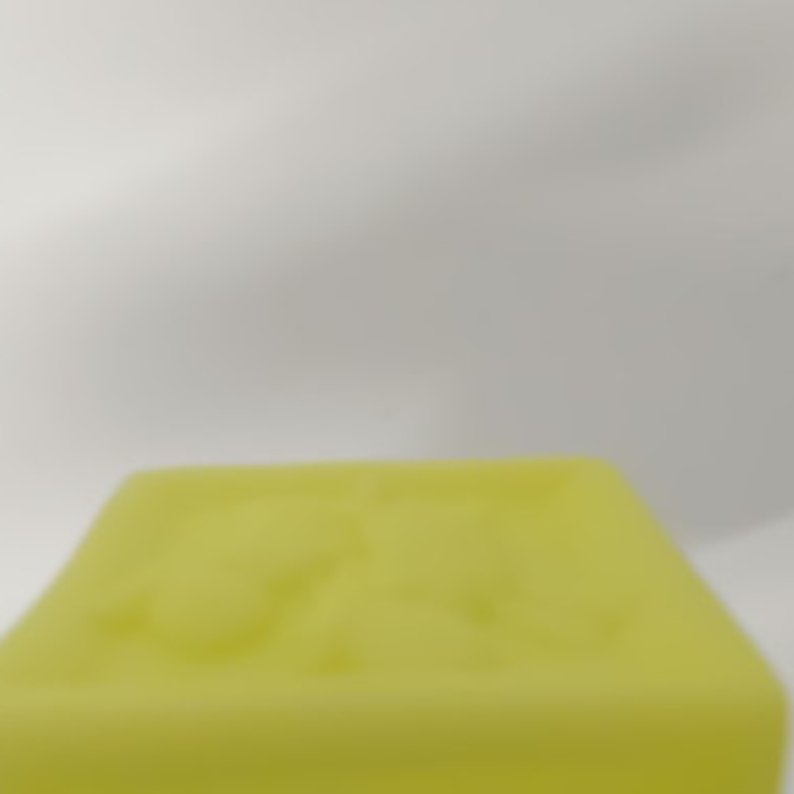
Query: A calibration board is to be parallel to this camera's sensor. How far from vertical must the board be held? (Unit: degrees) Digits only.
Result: 79
